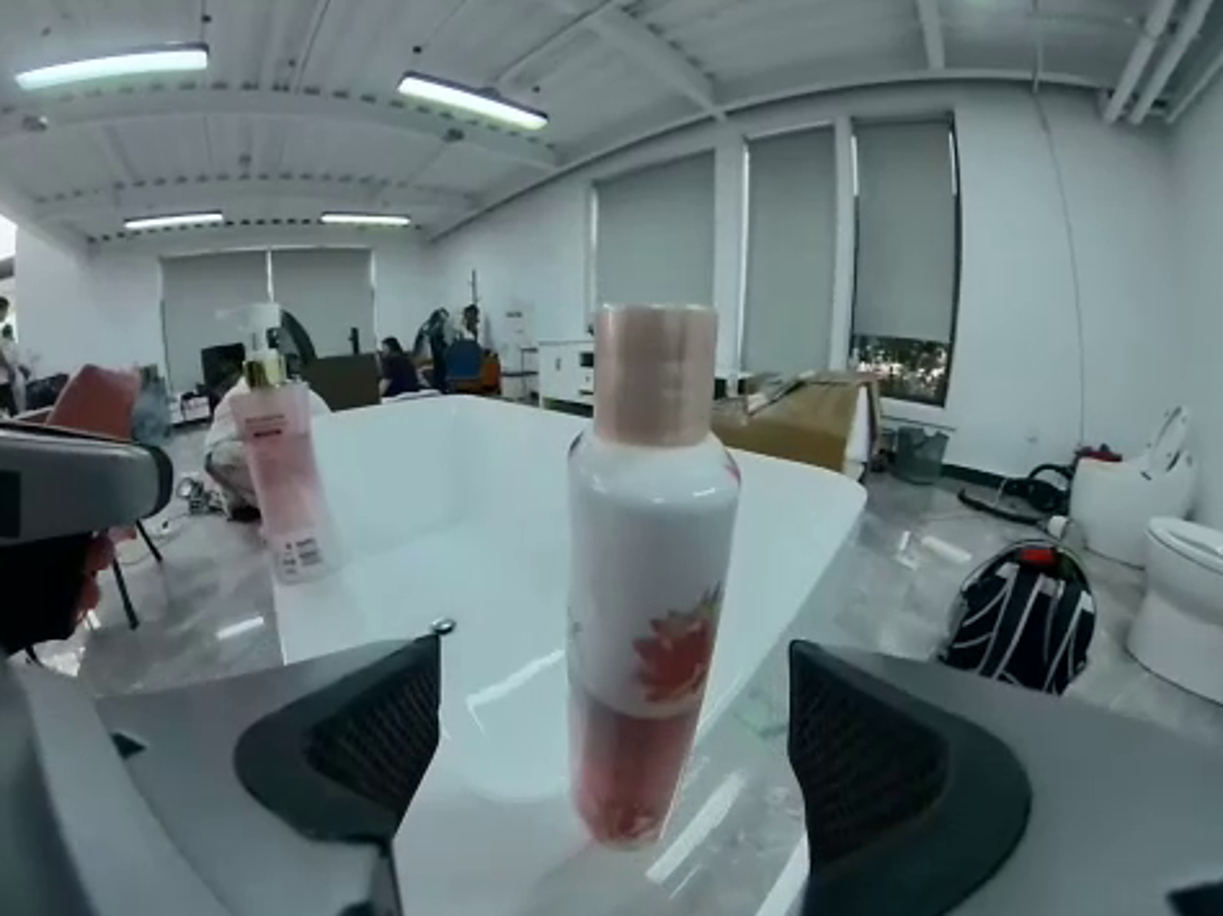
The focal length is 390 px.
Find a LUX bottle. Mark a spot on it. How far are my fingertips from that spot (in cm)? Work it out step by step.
Where the fingertips would meet: at (589, 644), depth ≈ 10.7 cm
LUX bottle: at (646, 581), depth ≈ 8.8 cm
Ahead = object depth - fingertip depth = 8.8 - 10.7 = -1.9 cm
Right of the fingertips ≈ 1.5 cm
Down from the fingertips ≈ -2.5 cm
Total distance = √(ahead² + right² + down²) = √((-1.9)² + 1.5² + (-2.5)²) = 3.5 cm
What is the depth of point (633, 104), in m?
2.804
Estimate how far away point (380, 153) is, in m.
3.197
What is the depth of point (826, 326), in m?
2.751
